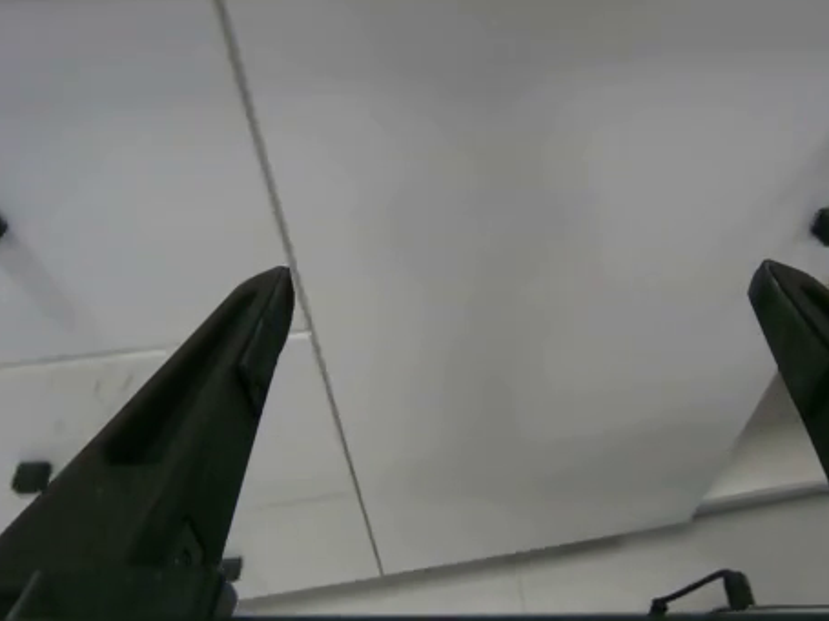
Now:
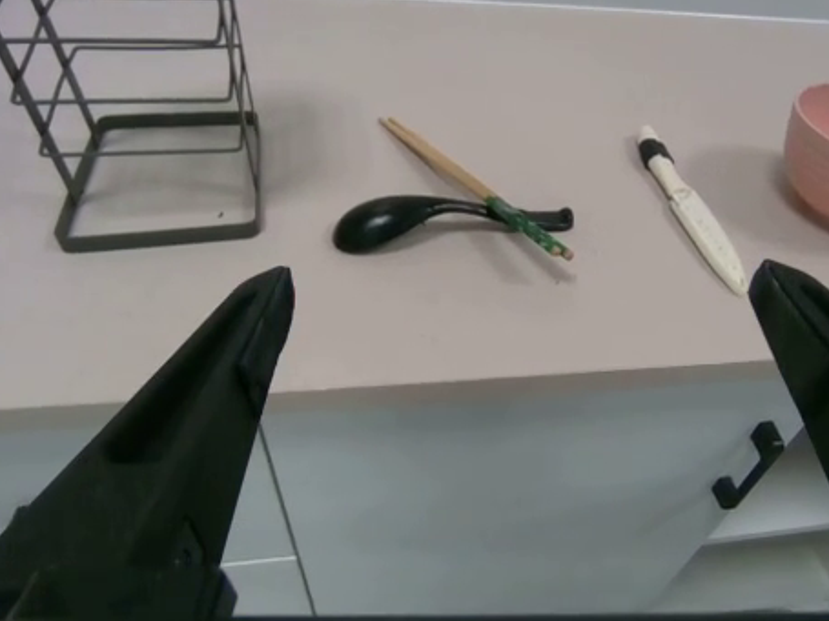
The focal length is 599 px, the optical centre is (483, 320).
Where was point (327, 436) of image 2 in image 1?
[322, 47]
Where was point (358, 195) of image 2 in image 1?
out of view
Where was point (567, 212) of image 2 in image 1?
out of view
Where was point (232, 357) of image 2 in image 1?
on the gripper
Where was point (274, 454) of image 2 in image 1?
[259, 85]
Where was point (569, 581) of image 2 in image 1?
[636, 397]
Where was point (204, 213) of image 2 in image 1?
out of view
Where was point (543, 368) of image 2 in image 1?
out of view
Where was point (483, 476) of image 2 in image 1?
[526, 161]
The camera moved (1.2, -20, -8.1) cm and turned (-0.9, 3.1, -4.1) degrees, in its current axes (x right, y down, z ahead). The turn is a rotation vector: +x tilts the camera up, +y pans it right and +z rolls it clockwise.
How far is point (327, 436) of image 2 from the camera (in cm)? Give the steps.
Match in image 1: (322, 47)
Lens distortion: small
With the camera's turn undone = (322, 47) rotated by (0.9, -3.1, 4.1) degrees = (306, 19)
Shift in y = 19 - 436 = -417 px
Pixels from centre = 19 - 320 = -301 px
Depth = (focal length × move down - pixels from centre × move ahead) / shift = (599 × (-20) - (-301) × (-8.1)) / (-417) = (-11980 - 2438.1) / (-417) = -14418.1 / (-417) = 34.6 cm
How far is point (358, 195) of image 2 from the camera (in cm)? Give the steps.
Match in image 1: out of view, so can't triangulate
Estimated depth ≈ 42.6 cm
